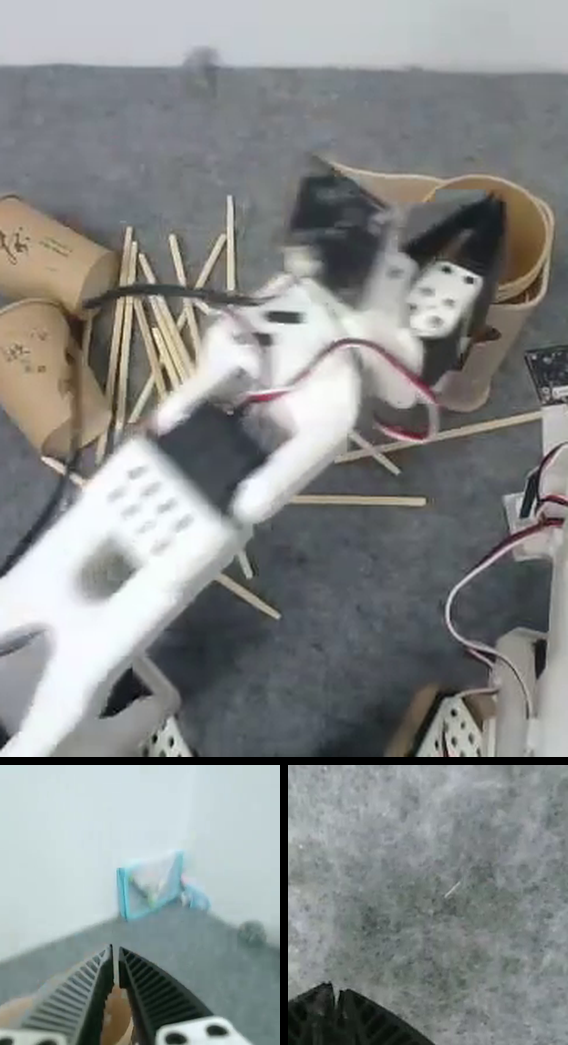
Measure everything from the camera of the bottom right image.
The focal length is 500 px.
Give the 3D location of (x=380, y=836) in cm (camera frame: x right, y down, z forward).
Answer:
(-1.2, -1.7, 12.4)

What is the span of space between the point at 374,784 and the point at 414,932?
3.9 centimetres

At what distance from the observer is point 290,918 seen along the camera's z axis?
4.86 inches

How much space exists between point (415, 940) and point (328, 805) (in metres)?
0.04

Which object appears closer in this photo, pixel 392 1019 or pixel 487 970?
pixel 392 1019

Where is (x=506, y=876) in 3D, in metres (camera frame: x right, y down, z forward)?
(0.020, -0.007, 0.131)

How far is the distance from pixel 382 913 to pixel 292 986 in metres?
0.03

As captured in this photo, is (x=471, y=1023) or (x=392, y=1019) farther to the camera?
(x=471, y=1023)

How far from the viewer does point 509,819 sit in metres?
0.13

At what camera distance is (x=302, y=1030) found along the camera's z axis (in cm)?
10.4

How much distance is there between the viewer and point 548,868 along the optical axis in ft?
0.43

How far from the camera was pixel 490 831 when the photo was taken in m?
0.13

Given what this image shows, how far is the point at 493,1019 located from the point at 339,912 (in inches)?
2.05

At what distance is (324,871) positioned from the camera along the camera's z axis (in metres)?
0.12

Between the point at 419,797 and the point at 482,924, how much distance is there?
37 millimetres

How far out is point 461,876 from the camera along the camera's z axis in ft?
0.42

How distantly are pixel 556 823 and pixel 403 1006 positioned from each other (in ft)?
0.20

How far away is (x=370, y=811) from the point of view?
122 mm

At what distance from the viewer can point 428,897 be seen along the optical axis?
12.8cm

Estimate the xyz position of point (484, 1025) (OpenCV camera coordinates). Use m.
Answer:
(0.015, 0.033, 0.139)
